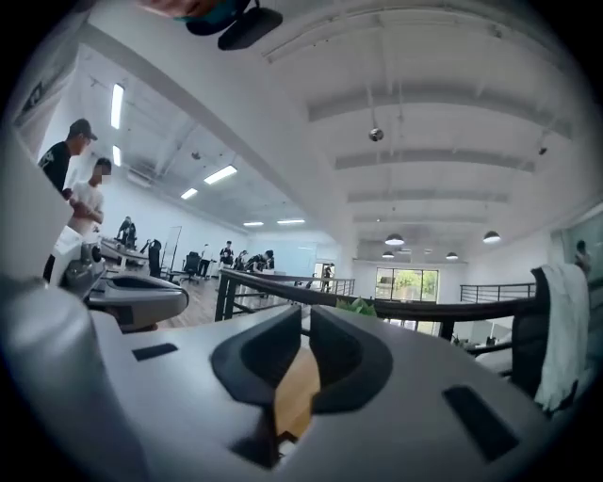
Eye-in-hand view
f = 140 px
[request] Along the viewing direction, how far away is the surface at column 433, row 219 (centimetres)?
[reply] Maybe 370.5 cm.
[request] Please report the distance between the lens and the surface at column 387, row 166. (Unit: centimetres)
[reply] The surface at column 387, row 166 sits about 271.5 cm away.
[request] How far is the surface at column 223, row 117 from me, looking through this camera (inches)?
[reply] Estimated at 35.7 in.
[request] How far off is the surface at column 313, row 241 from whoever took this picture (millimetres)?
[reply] Roughly 5502 mm.
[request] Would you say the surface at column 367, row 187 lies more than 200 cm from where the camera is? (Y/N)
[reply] Y
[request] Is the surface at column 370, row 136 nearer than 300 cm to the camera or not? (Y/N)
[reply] Y
